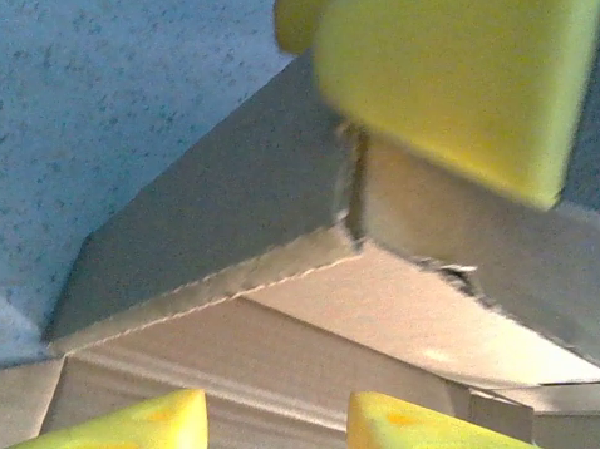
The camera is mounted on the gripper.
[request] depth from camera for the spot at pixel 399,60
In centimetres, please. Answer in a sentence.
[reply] In this image, the depth of the spot at pixel 399,60 is roughly 6.8 centimetres.
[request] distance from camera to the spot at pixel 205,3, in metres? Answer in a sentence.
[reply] The spot at pixel 205,3 appears at a camera distance of 0.272 metres.
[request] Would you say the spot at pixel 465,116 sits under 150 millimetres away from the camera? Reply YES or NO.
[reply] YES
